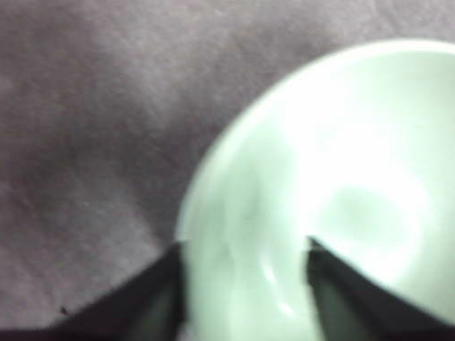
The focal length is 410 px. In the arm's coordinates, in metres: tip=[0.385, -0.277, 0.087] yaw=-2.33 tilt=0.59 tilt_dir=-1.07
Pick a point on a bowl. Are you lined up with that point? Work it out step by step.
Bowl: pixel (378, 213)
Going straight down, the gripper lands at: (234, 250)
Error right in the image: about 0.078 m
Error up in the image: about 0.017 m
Image right, in the arm's axes = (cos(yaw), sin(yaw)) = (cos(-2.33), sin(-2.33)) = (-0.688, -0.725)
Image up, in the arm's axes = (-sin(yaw), cos(yaw)) = (0.725, -0.688)
Move = error right * image right + error up * image up = 0.078 * (-0.688, -0.725) + 0.017 * (0.725, -0.688) = (-0.041, -0.068) m
Target = tip + move = (0.385, -0.277) + (-0.041, -0.068) = (0.344, -0.345) m
Length of the move = sqrt((-0.041)^2 + (-0.068)^2) = 0.079 m
Lined up (within 0.02 m)? 0.079 >= 0.02, so no
